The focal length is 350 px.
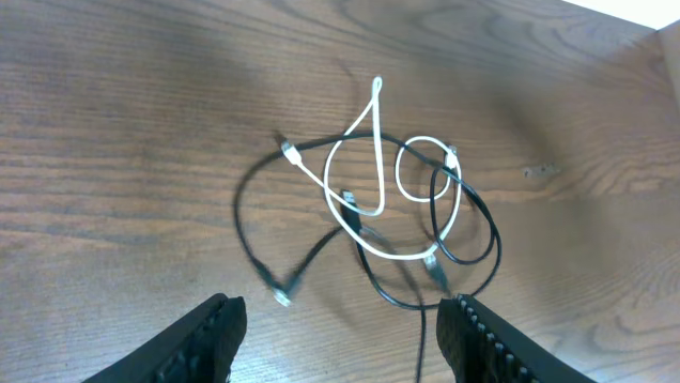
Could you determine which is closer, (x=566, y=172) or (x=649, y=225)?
(x=566, y=172)

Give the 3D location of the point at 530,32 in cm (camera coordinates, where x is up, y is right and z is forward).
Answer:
(25.4, 30.5, 54.8)

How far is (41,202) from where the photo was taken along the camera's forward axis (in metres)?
0.248

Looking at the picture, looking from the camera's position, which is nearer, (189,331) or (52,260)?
(189,331)

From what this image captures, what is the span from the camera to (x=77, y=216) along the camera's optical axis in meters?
0.255

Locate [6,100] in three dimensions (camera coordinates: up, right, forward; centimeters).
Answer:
(6.6, -24.1, 25.1)

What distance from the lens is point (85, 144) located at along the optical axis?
0.266 metres

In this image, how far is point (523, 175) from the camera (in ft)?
1.556

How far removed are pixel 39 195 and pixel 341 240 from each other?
24.1cm

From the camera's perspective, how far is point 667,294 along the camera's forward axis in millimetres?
575

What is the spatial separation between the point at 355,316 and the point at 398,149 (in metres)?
0.184

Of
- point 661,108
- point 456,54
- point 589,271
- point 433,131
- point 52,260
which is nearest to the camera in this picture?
point 52,260

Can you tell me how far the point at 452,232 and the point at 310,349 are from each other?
20.6 cm

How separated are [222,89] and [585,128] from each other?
56.6 centimetres

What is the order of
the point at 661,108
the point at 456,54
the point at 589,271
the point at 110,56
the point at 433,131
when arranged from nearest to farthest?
the point at 110,56 < the point at 433,131 < the point at 456,54 < the point at 589,271 < the point at 661,108

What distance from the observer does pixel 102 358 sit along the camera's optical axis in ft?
0.806

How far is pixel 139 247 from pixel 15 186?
0.296 feet

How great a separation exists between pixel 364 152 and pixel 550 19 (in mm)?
464

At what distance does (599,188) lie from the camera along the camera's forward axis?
0.548 meters

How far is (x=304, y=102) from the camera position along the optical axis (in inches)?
13.89

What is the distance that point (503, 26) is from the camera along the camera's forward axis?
0.519m

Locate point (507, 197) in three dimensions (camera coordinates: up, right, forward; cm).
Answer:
(-0.8, 22.0, 45.3)

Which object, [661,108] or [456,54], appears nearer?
[456,54]
